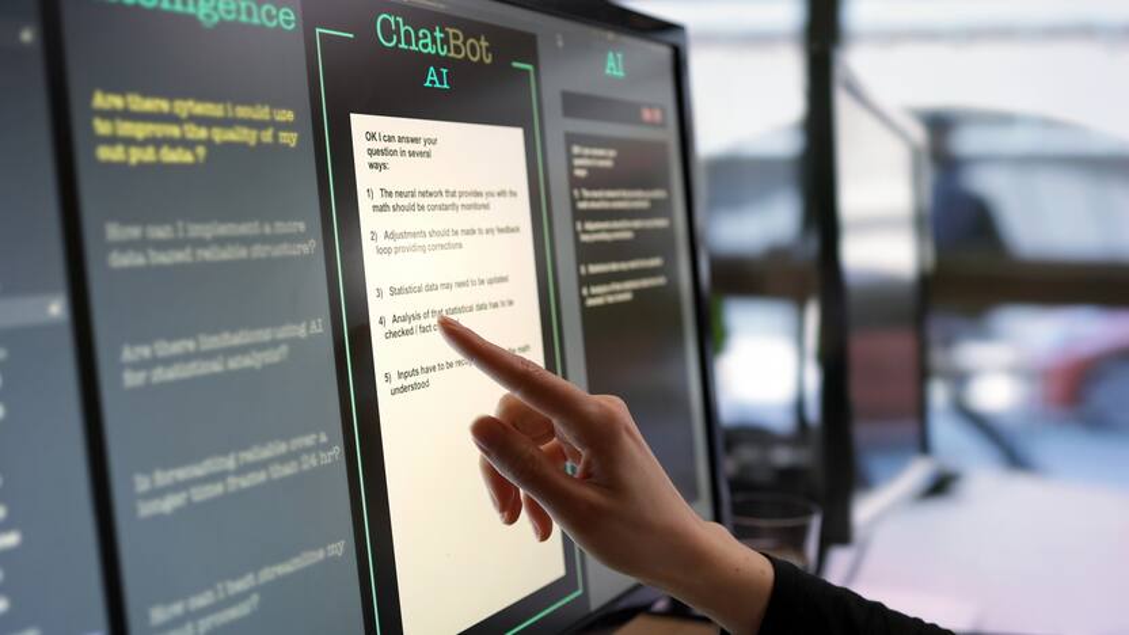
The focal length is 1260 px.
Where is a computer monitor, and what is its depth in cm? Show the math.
Pixel: (882, 292)
Edges: (846, 68), (890, 504)
Size in the image = √((890 - 846)² + (504 - 68)²) = 438 px
True size ≈ 36.0 cm
Distance from the camera = focal length × true size / size in the image = 1260 × 36.0 / 438 = 103.6 cm
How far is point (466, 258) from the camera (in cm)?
49.2
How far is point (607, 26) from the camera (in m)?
0.584
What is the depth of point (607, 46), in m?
0.587
